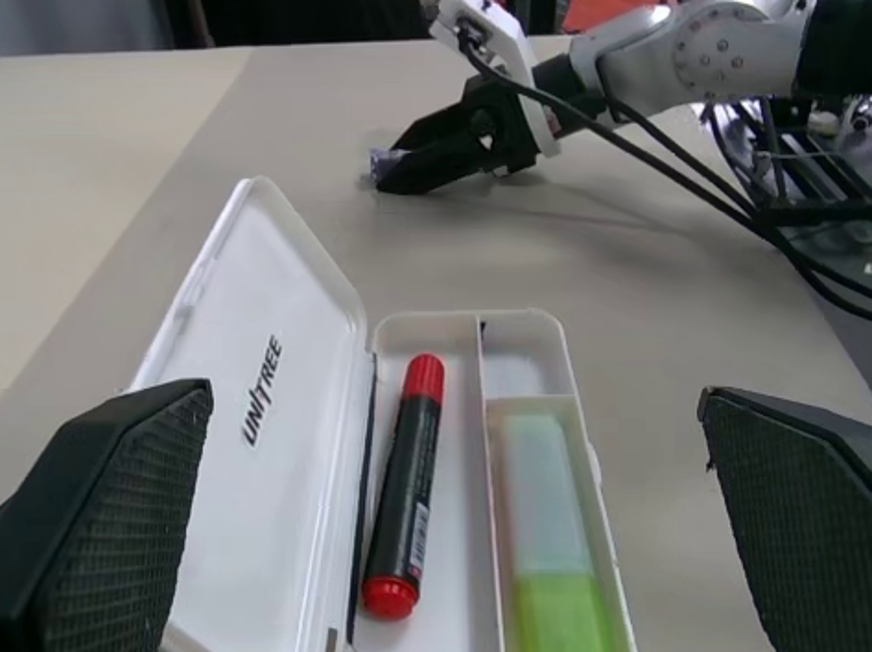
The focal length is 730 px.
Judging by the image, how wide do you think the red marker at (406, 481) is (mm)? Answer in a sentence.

The width across the red marker at (406, 481) works out to 16 millimetres.

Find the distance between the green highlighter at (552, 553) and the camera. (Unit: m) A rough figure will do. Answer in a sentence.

Looking through the camera, the green highlighter at (552, 553) is about 0.23 metres away.

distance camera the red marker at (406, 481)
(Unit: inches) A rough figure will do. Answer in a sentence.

Measured from the camera, the red marker at (406, 481) is 10 inches away.

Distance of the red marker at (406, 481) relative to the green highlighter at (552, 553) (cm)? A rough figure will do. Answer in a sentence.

As the crow flies, the green highlighter at (552, 553) to the red marker at (406, 481) is 6 centimetres.

